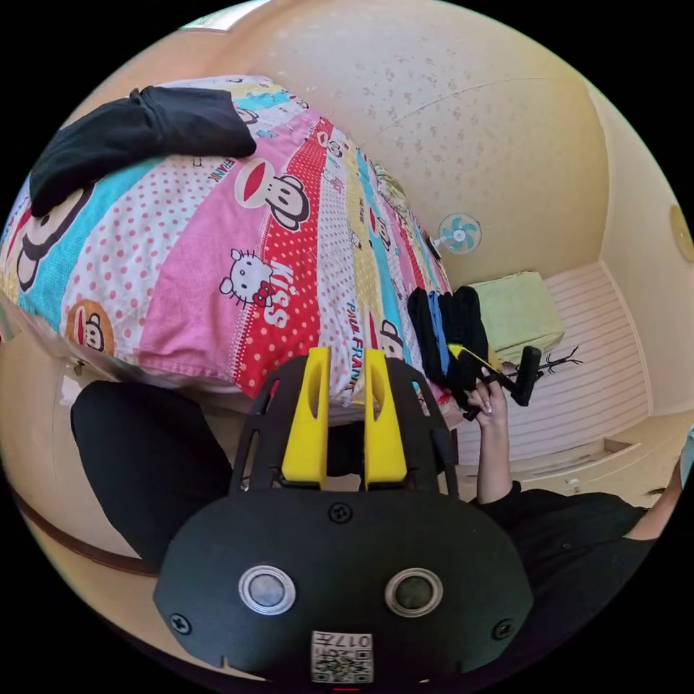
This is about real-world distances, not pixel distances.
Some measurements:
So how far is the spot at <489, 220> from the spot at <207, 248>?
2.336 m
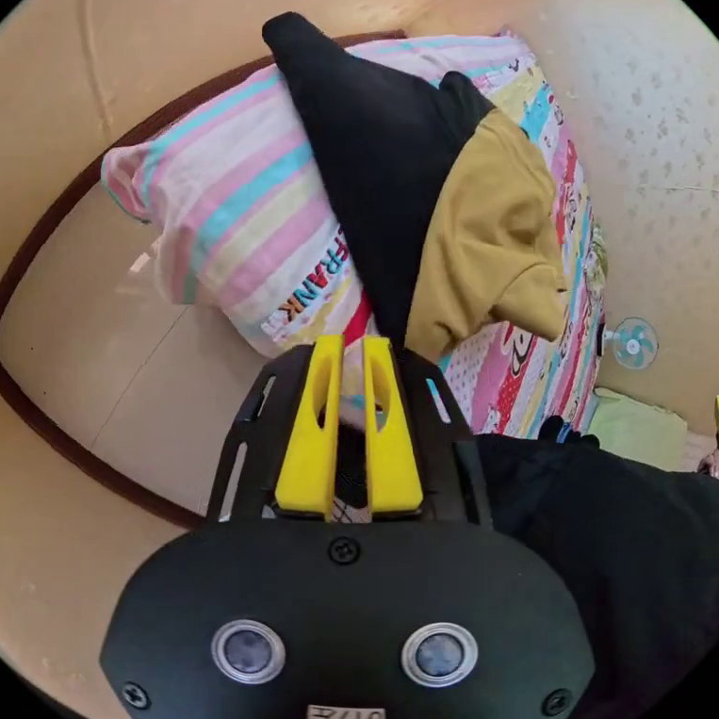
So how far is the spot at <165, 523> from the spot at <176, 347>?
0.658 m
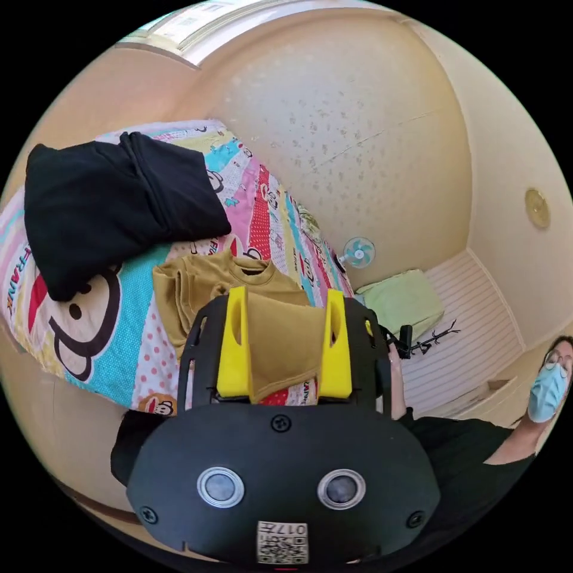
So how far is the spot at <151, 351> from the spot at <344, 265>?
2.153 m
